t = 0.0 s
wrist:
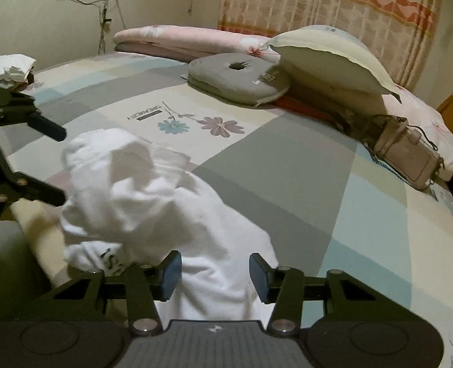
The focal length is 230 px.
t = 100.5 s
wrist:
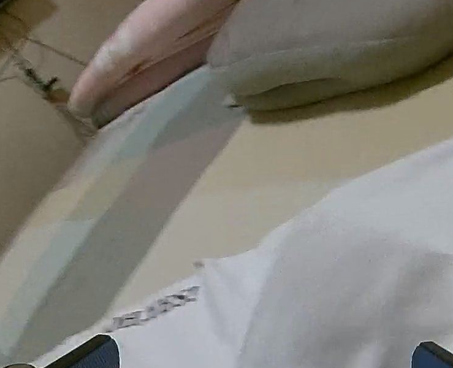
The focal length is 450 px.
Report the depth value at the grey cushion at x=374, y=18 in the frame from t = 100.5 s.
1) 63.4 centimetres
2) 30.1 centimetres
2
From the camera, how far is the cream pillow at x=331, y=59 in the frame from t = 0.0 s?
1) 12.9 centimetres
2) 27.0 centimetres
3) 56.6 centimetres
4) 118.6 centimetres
3
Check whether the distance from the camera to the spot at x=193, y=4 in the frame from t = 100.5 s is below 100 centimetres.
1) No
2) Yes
2
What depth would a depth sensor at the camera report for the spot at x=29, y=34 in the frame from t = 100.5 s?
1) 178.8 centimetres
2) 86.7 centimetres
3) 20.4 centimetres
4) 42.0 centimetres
1
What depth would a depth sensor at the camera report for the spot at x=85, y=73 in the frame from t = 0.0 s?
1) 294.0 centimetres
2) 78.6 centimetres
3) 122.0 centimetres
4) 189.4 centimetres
2
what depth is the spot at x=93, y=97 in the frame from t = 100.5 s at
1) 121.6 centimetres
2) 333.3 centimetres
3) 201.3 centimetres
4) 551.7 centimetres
1
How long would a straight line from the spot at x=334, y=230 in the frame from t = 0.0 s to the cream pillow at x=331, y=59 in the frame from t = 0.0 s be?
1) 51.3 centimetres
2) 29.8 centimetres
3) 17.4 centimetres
1
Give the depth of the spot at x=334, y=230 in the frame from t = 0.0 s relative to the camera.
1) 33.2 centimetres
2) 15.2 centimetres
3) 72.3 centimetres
1
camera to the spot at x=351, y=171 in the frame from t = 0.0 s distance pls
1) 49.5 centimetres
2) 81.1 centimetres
1
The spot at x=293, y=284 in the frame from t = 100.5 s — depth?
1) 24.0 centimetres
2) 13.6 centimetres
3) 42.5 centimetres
1
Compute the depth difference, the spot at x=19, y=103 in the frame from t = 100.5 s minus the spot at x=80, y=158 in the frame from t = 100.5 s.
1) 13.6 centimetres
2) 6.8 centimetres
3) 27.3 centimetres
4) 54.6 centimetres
4
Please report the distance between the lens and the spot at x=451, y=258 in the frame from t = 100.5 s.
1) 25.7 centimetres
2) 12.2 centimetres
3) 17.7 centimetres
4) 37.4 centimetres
3
